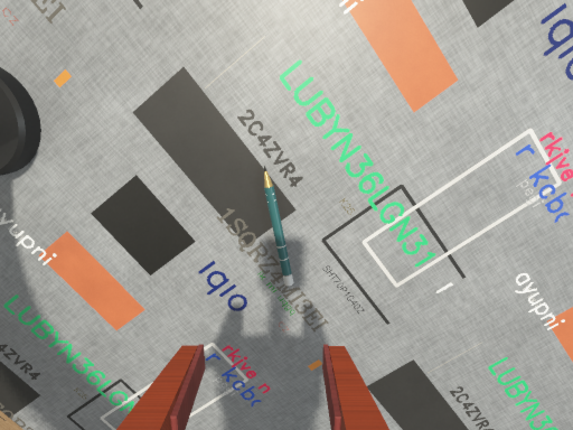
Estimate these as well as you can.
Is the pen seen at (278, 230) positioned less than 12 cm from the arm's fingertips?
no
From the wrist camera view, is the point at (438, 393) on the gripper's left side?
no
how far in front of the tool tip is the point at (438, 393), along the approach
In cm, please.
16.3 cm forward.
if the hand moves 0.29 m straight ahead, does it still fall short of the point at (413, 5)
no
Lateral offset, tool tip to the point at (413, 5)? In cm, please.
My estimate is 10.1 cm to the right.
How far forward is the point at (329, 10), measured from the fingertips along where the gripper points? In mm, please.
156 mm along the approach axis.
